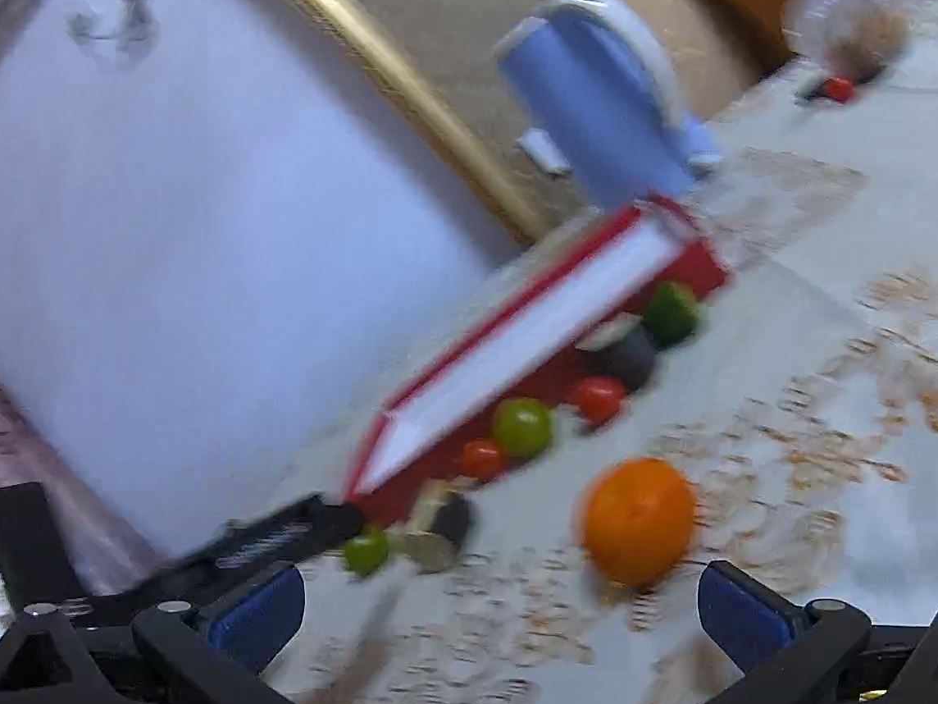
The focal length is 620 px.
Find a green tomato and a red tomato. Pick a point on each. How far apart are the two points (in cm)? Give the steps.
Green tomato: at (520, 427), depth: about 34.2 cm
Red tomato: at (598, 397), depth: about 31.3 cm
Difference across the image: about 4.2 cm
Depth difference = 34.2 - 31.3 = 2.9 cm
Straight-line distance = sqrt(difference across the image^2 + depth difference^2) = sqrt(4.2^2 + 2.9^2) = 5.1 cm
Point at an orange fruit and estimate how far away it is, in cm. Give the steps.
Pixel: (639, 512)
Edges: (590, 556), (688, 482)
Size in the image = sqrt((688 - 590)^2 + (556 - 482)^2) = 123 px
Real size: about 4.2 cm
Depth = focal length * real size / size in the image = 620 * 4.2 / 123 = 21.2 cm
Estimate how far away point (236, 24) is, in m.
1.015
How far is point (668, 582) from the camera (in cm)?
20.1
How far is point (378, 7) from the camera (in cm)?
96.5
